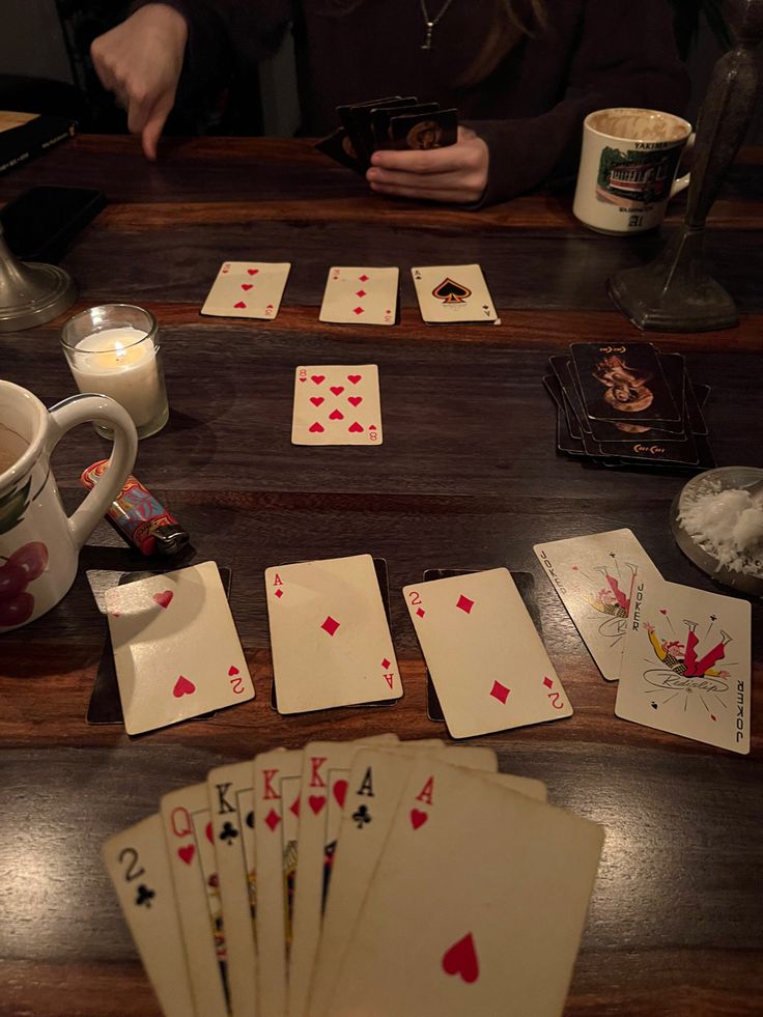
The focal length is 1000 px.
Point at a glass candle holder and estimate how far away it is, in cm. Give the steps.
Pixel: (119, 362)
Edges: (89, 308), (159, 430)
Size in the image = √((159 - 89)² + (430 - 308)²) = 141 px
Actual size ≈ 7.4 cm
Distance = focal length × actual size / size in the image = 1000 × 7.4 / 141 = 52.5 cm
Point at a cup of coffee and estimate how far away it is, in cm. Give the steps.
Pixel: (629, 168)
Edges: (599, 231), (656, 110)
Size in the image = √((656 - 599)² + (231 - 110)²) = 134 px
Actual size ≈ 9.3 cm
Distance = focal length × actual size / size in the image = 1000 × 9.3 / 134 = 69.4 cm
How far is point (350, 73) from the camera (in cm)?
90.7
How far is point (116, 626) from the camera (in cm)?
43.9
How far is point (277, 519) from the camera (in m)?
0.490
